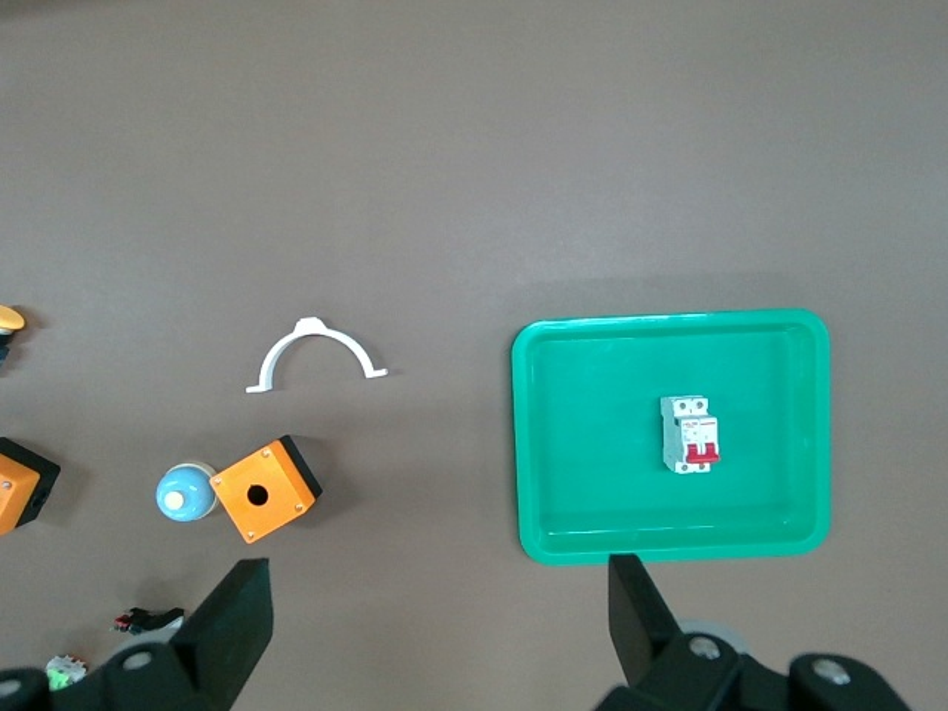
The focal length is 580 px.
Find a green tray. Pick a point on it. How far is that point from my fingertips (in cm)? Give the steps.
Where the fingertips would meet: at (439, 566), depth ≈ 16.4 cm
Green tray: at (600, 495), depth ≈ 63.7 cm
Ahead = object depth - fingertip depth = 63.7 - 16.4 = 47.3 cm
Right of the fingertips ≈ 14.8 cm
Down from the fingertips ≈ 9.3 cm
Distance = sqrt(ahead^2 + right^2 + down^2) = sqrt(47.3^2 + 14.8^2 + 9.3^2) = 50.4 cm
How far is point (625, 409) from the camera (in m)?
0.630
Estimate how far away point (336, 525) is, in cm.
64.2
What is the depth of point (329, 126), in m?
0.613
